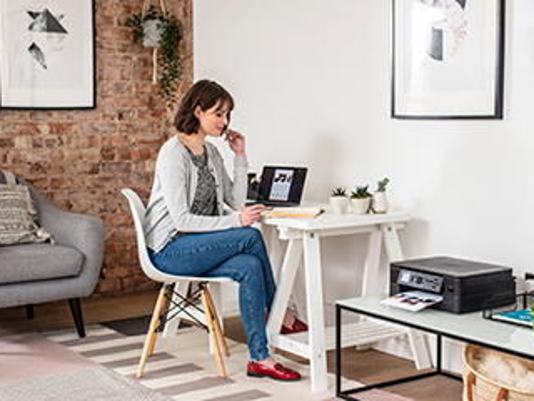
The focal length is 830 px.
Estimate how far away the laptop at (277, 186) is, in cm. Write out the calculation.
Endpoints: (257, 184), (305, 184)
Actual size ≈ 20.4 cm
Size in the image = 305 - 257 = 48 px
Depth = focal length × actual size / size in the image = 830 × 20.4 / 48 = 352.8 cm
